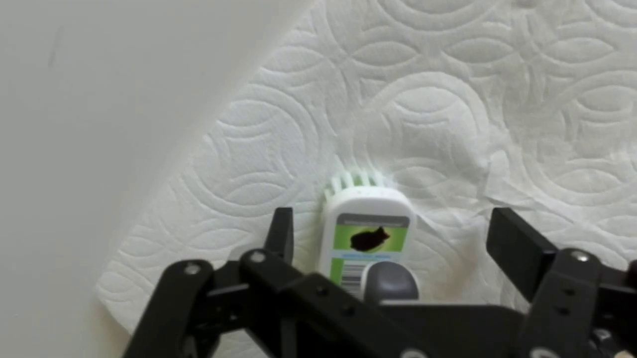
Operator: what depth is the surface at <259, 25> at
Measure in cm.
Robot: approximately 13.9 centimetres
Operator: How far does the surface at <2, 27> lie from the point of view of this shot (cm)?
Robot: approximately 13.7 centimetres
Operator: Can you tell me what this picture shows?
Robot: A black gripper is positioned around a white brush with a green and white label, which lies on an embossed white paper towel on a pale surface.
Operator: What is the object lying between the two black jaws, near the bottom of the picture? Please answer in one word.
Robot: Brush
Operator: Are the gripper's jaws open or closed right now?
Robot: The gripper is open.
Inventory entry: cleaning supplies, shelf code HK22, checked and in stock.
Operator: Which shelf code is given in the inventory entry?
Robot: Shelf code HK22
